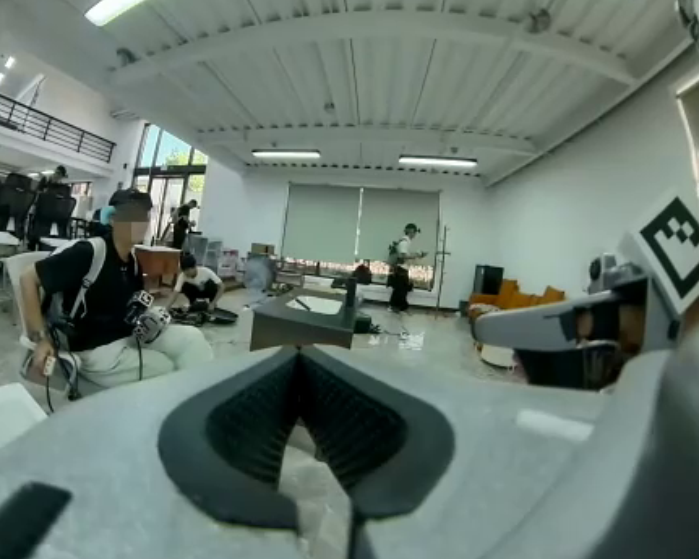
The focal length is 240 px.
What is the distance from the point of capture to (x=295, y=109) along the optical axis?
2670mm

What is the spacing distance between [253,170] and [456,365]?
4804 mm

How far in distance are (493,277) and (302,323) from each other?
458.1 centimetres

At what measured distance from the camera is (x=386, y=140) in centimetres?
323.7

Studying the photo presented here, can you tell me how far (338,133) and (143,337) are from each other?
139.30 inches

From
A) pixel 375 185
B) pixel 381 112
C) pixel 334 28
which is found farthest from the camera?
pixel 375 185

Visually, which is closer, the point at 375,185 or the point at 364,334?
the point at 364,334

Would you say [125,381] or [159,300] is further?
[159,300]

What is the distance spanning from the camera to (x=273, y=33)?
1.24 meters

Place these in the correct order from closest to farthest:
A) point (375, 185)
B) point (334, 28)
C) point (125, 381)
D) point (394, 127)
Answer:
point (125, 381)
point (334, 28)
point (394, 127)
point (375, 185)

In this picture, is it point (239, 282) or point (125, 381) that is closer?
point (125, 381)

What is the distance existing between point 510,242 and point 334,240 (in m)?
3.38

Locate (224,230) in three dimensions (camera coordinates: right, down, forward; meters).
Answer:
(-2.673, -0.991, 4.711)

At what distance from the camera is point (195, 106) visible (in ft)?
7.88

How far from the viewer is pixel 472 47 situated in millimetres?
1491

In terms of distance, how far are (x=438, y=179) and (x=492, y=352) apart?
3.44 metres

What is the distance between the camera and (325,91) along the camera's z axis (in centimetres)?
229.4

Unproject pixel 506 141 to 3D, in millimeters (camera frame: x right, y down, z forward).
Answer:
(2424, -1874, 3052)

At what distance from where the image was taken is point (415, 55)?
5.525 feet

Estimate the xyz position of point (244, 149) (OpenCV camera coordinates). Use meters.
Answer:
(-1.909, -2.384, 3.783)

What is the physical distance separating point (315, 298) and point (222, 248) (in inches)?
166.23

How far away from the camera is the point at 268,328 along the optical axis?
1135mm

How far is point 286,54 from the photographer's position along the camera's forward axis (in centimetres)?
165.2
